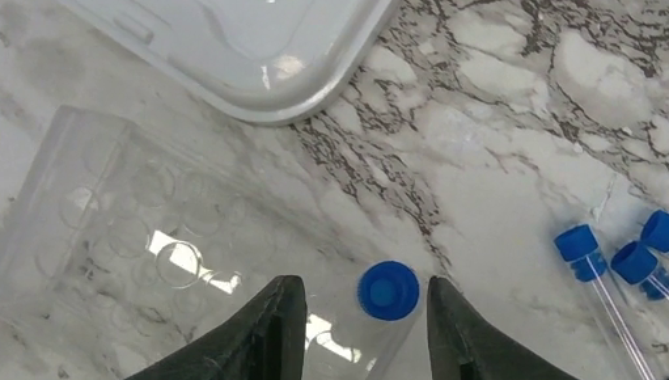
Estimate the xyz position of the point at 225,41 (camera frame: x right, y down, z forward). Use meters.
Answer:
(-0.037, -0.051, 0.201)

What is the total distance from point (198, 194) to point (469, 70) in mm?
109

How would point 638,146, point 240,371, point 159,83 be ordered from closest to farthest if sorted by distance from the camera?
1. point 240,371
2. point 638,146
3. point 159,83

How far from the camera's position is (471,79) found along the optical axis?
0.652ft

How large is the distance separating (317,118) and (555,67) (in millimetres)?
86

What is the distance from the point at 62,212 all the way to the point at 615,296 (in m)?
0.209

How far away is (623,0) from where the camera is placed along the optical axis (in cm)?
18.8

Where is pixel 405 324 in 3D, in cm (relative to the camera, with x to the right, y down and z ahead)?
(2.6, 4.9, 20.3)

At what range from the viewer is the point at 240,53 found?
20.0 centimetres

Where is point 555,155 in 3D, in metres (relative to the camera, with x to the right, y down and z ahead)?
(0.077, -0.012, 0.193)

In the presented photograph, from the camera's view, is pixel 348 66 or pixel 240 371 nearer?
pixel 240 371

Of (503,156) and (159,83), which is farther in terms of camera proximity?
(159,83)

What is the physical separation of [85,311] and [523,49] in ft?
0.630

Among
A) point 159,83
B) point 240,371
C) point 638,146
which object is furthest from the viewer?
point 159,83

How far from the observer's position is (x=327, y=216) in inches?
8.23

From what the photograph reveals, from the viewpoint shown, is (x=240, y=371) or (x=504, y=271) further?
(x=504, y=271)

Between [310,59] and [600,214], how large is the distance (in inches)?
4.44

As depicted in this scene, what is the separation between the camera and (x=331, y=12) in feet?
0.636

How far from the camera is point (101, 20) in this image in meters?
0.215

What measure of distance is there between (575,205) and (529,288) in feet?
0.110

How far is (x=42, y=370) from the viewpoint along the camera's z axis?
9.15 inches

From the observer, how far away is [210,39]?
0.201m

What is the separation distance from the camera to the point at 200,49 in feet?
0.663
